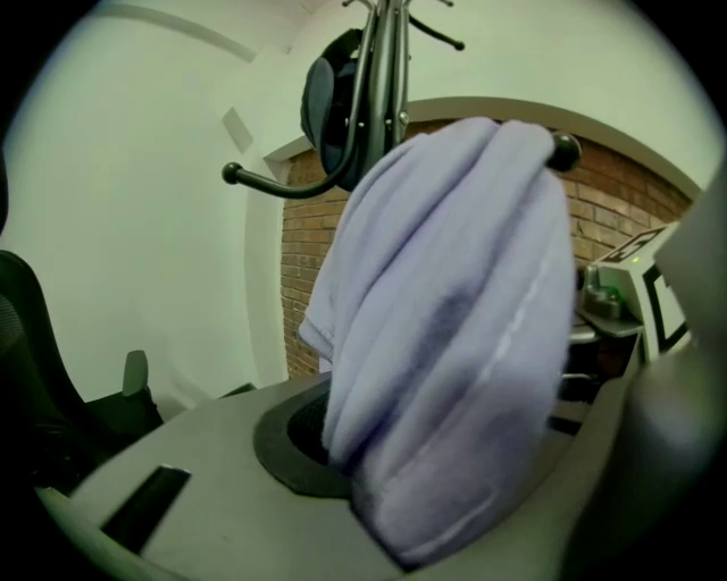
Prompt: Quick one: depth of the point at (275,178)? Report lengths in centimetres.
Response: 73.0cm

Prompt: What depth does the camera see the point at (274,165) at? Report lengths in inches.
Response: 27.5in

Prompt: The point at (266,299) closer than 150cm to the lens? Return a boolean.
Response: true

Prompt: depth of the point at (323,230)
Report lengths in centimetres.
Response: 69.4cm

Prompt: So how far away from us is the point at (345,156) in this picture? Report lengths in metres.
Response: 0.121m

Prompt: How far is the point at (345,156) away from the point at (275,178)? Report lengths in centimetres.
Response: 88.2cm

